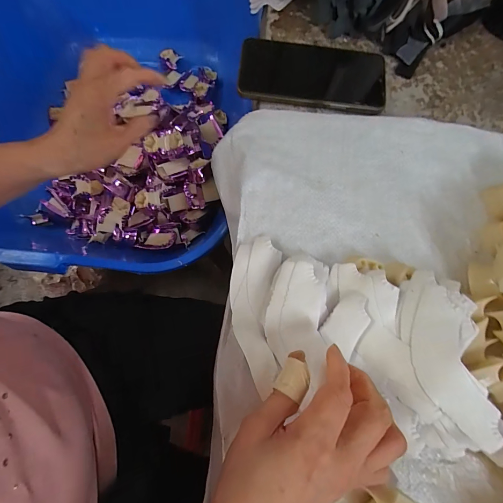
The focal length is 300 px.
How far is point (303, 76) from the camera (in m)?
0.330
